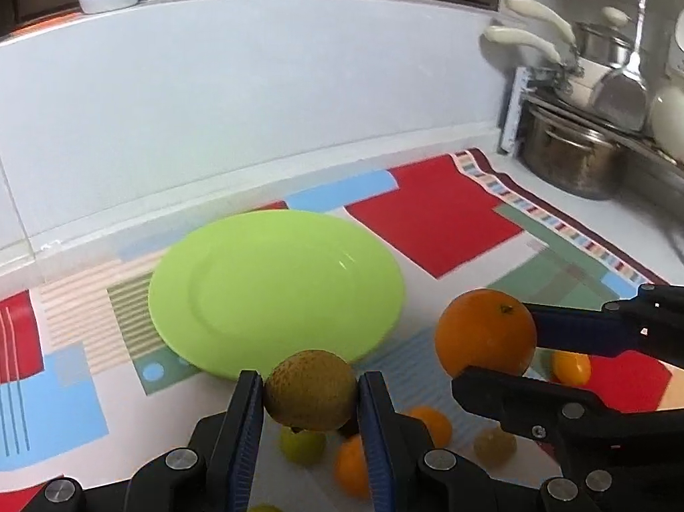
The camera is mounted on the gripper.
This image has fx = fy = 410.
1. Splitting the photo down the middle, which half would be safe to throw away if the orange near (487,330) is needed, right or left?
left
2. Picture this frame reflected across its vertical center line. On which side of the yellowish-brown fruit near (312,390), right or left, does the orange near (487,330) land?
left
